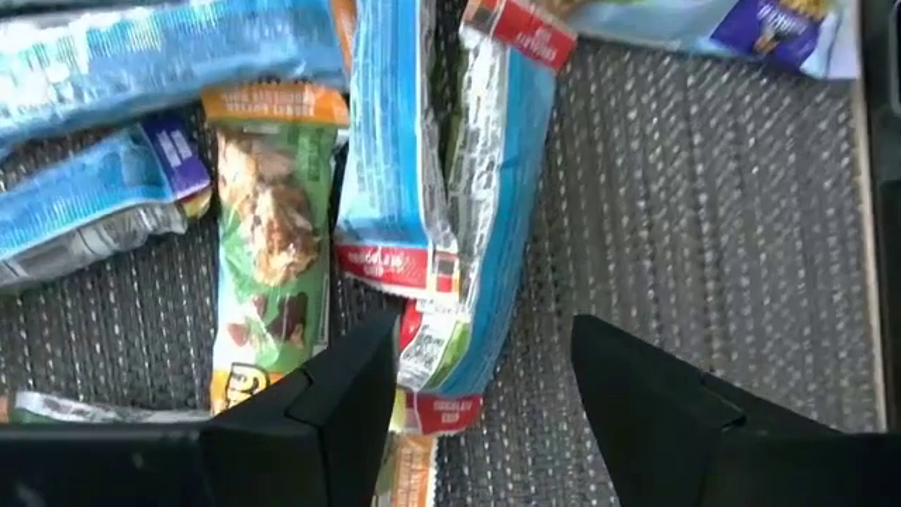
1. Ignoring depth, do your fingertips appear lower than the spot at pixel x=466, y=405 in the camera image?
no
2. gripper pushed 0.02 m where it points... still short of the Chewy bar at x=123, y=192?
yes
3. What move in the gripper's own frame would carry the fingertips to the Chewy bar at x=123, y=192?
4.4 in to the left, then 1.1 in up, then 1.6 in forward
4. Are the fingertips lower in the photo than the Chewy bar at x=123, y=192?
yes
